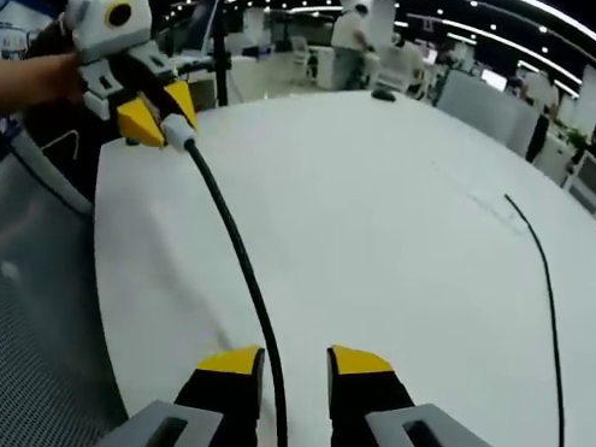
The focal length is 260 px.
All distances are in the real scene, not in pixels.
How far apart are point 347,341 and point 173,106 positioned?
24.5cm

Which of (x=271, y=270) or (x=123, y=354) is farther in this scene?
(x=271, y=270)

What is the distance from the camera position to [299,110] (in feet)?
2.124

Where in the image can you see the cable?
(241, 250)

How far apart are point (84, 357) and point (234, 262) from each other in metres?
0.187

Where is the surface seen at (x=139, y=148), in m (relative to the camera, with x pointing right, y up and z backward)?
(-0.343, 0.164, -0.459)

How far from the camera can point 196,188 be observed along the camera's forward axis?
353mm

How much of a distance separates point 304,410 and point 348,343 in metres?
0.069

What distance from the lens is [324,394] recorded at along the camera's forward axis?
0.540ft

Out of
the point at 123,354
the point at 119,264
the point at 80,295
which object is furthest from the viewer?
the point at 119,264

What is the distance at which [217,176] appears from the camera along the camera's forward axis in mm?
379

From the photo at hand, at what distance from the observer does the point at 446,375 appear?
0.560ft

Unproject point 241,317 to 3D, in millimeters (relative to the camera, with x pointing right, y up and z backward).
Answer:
(-50, -84, -212)

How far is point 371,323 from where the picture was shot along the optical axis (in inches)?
8.42

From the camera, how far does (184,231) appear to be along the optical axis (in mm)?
286

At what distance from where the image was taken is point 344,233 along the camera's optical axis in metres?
0.301

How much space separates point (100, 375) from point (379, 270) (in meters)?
0.299

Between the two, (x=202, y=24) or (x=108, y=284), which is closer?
(x=108, y=284)
